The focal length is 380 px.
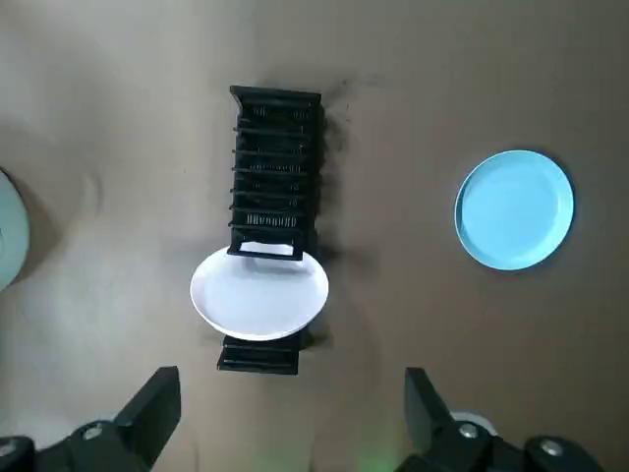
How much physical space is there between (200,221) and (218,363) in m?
0.22

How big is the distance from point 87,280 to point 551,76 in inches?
30.95

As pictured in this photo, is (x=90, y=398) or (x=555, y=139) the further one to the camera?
(x=90, y=398)

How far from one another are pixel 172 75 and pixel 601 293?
76.5 centimetres

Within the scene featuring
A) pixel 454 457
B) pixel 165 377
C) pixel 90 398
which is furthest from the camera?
pixel 90 398

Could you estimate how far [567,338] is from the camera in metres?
0.64

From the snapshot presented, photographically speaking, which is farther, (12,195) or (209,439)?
(209,439)

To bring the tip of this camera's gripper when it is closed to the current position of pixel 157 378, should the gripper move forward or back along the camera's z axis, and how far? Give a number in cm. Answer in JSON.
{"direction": "back", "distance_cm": 2.8}

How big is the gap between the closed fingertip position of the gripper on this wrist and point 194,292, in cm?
37.5

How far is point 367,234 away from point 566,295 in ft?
1.15

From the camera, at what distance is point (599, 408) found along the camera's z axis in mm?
662

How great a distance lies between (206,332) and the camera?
0.63 m

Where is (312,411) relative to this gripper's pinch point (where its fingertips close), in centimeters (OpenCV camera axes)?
(0.2, 24.6, 49.9)

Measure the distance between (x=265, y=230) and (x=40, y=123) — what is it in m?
0.38

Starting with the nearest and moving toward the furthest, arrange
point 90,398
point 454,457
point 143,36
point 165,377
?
point 454,457
point 165,377
point 143,36
point 90,398

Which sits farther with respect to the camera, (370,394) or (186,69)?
(370,394)

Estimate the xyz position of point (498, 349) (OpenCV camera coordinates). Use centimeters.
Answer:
(31.0, 18.9, 64.0)

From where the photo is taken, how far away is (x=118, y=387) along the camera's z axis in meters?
0.64

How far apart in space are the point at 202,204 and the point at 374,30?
36.3 centimetres

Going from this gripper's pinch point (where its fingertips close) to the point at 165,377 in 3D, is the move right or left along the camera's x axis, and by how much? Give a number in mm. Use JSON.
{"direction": "left", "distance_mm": 43}

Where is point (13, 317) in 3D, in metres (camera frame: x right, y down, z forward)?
(-0.494, 0.130, 0.616)

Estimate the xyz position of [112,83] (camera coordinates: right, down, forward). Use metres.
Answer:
(-0.300, -0.228, 0.557)

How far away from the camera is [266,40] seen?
1.808ft

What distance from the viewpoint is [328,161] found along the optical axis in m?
0.58

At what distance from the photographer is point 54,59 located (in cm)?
55.0

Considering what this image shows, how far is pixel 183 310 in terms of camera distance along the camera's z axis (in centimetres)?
62.0

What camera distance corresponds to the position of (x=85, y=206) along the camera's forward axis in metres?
0.59
